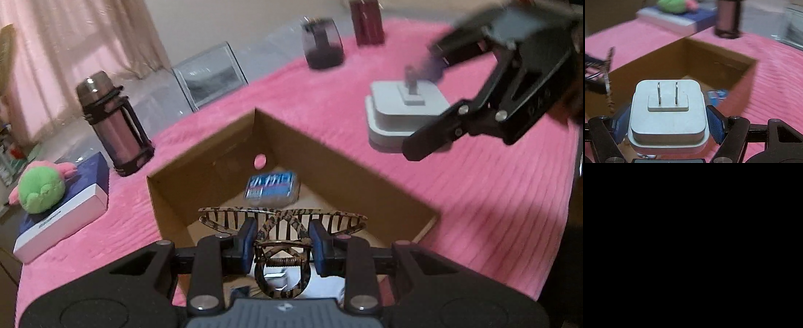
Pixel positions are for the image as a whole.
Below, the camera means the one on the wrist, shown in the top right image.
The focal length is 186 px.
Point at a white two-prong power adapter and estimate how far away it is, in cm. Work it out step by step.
Pixel: (668, 116)
Endpoints: (629, 117), (707, 116)
Span in the image = sqrt((707 - 629)**2 + (117 - 116)**2) = 78 px
Real span ~ 4.7 cm
Distance = focal length * real span / span in the image = 186 * 4.7 / 78 = 11.2 cm
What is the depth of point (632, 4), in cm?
181.6
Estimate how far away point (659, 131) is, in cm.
9.8
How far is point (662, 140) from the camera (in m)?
0.099
